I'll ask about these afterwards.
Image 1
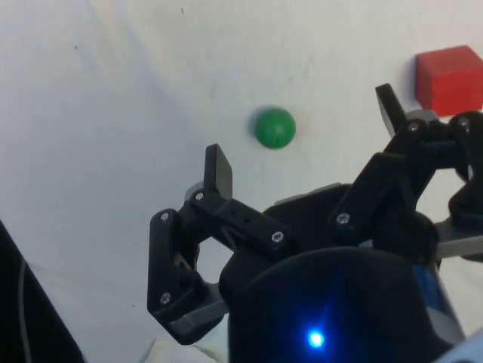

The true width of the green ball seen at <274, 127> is 4.1 cm.
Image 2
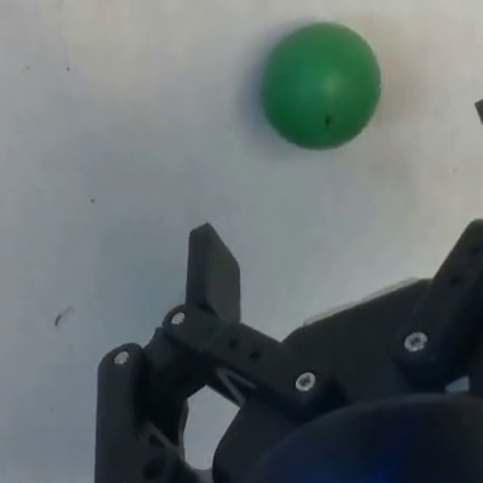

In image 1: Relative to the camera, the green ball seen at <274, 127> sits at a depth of 46.8 cm.
